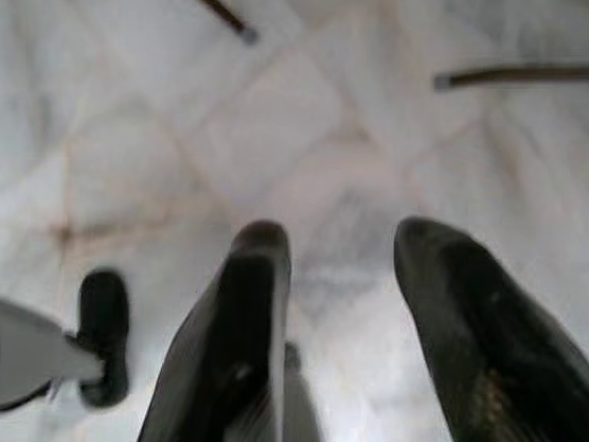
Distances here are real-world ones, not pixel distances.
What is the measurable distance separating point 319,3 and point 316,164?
0.975 ft

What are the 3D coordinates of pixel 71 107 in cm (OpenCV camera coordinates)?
(-36.1, -18.3, 68.7)

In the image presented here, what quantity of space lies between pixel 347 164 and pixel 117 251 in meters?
0.380

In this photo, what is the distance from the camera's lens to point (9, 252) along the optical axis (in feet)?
2.164

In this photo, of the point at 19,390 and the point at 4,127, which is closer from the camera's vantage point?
the point at 19,390

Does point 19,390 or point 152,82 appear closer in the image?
point 19,390

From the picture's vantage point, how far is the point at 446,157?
2.231 ft

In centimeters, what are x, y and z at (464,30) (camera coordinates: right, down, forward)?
(31.2, -35.0, 76.8)

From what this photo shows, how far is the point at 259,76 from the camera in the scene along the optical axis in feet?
2.280

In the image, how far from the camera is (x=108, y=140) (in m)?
0.680

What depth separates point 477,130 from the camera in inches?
27.42

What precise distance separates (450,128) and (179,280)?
0.493 m

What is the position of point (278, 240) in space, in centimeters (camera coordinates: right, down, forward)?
(-0.3, 0.4, 9.0)

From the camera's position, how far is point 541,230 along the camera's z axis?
26.43 inches

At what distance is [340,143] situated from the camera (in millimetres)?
680

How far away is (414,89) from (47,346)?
2.050ft

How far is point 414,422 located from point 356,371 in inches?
4.25

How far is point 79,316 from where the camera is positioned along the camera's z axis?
24.73 inches

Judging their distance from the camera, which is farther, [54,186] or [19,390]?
[54,186]

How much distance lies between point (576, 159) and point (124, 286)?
76.4 cm

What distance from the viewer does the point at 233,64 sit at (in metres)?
0.697
